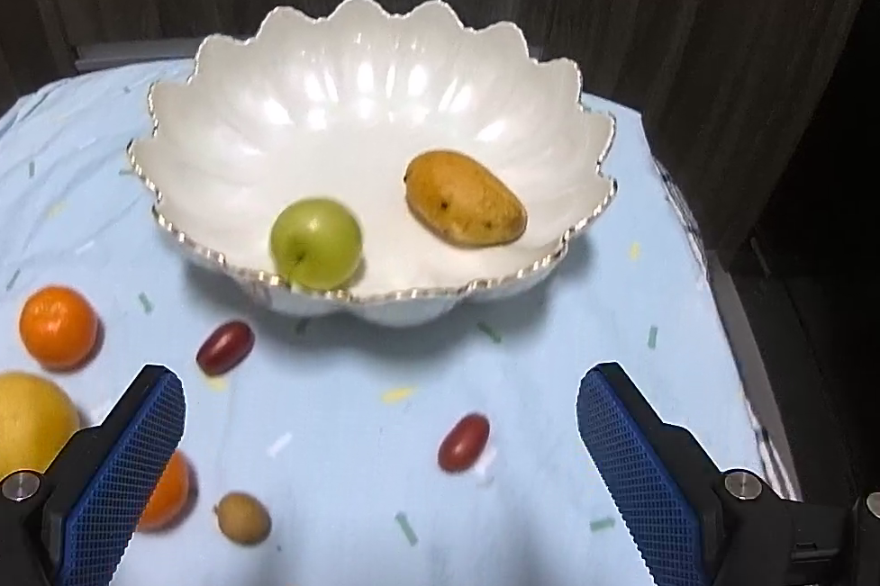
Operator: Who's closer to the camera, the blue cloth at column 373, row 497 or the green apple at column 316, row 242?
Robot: the blue cloth
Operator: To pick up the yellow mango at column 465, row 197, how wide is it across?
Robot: approximately 4.9 cm
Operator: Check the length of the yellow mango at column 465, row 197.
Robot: approximately 7.4 cm
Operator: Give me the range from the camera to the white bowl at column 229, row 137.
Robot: approximately 37.2 cm
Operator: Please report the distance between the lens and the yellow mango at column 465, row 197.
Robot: approximately 30.5 cm
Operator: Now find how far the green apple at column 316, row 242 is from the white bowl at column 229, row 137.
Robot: approximately 13.9 cm
